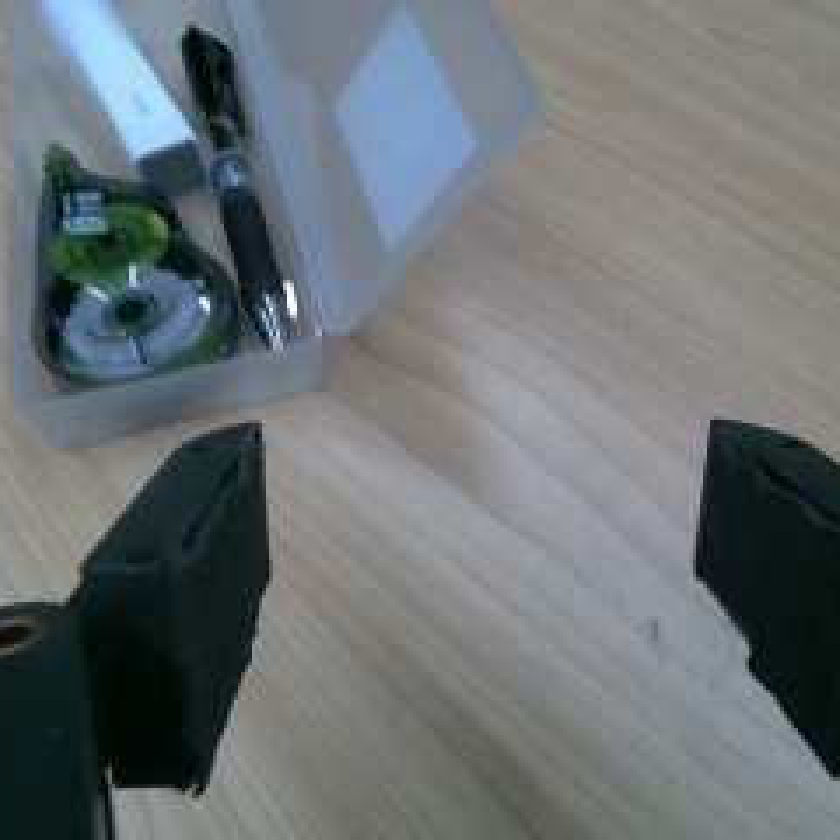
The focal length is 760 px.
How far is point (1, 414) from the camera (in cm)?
19.1
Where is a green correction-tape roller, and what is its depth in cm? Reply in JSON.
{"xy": [120, 288], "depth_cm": 19.1}
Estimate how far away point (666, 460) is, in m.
0.183
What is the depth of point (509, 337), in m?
0.202
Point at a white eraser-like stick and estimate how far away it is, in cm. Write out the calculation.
Location: (120, 85)
Endpoints: (100, 103), (152, 68)
Size in pixels = √((152 − 100)² + (103 − 68)²) = 63 px
Physical size ≈ 1.9 cm
Distance = focal length × physical size / size in pixels = 760 × 1.9 / 63 = 22.9 cm
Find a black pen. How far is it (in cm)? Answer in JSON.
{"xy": [236, 180], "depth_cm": 21.5}
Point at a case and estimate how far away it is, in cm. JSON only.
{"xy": [379, 264], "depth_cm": 17.1}
